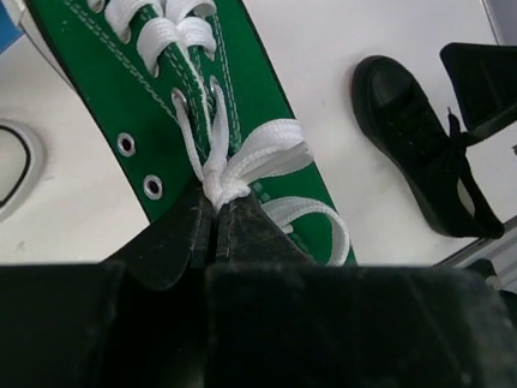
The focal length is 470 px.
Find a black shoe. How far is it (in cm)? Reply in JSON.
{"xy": [396, 115], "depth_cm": 52.7}
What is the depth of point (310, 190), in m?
0.161
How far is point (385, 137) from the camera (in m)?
0.535
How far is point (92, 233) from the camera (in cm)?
45.6
